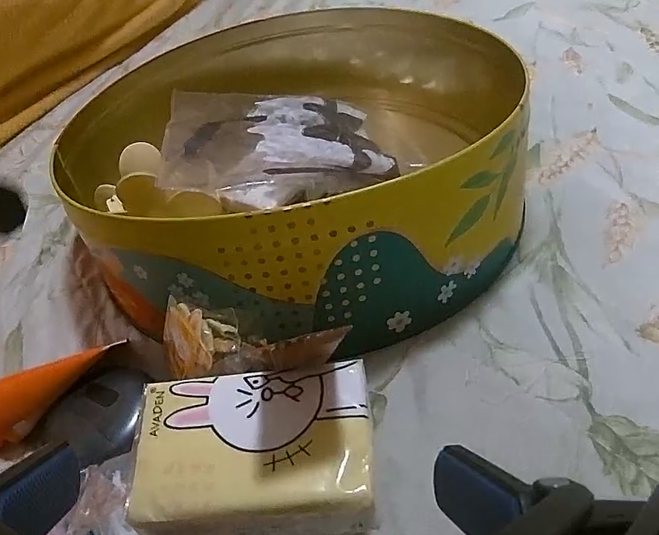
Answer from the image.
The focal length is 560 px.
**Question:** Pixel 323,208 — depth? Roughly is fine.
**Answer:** Maybe 0.20 metres.

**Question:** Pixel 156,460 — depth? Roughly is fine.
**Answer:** Maybe 0.15 metres.

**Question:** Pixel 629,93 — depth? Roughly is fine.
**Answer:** Maybe 0.39 metres.

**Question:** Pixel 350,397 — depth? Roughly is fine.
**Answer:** Maybe 0.17 metres.

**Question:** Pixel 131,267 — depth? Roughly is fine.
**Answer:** Maybe 0.23 metres.

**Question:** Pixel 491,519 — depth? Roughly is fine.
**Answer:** Maybe 0.10 metres.

